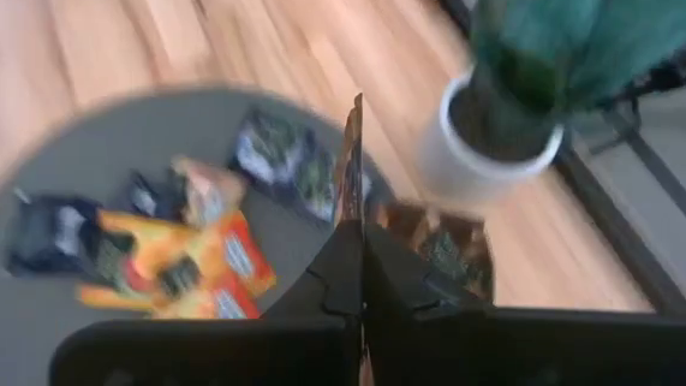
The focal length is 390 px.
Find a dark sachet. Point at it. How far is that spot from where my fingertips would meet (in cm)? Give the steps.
Where the fingertips would meet: pixel (359, 238), depth ≈ 10.9 cm
Dark sachet: pixel (53, 236), depth ≈ 31.2 cm
Forward = object depth − fingertip depth = 31.2 − 10.9 = 20.3 cm
Right of the fingertips ≈ -22.7 cm
Down from the fingertips ≈ 3.3 cm
Distance = √(forward² + right² + down²) = √(20.3² + (-22.7)² + 3.3²) = 30.6 cm
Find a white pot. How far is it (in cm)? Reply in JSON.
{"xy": [464, 176], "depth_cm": 30.0}
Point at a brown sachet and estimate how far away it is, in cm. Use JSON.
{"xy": [446, 236], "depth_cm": 26.6}
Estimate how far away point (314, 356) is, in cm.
3.5
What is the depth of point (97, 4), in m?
0.408
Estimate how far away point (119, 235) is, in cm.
29.4
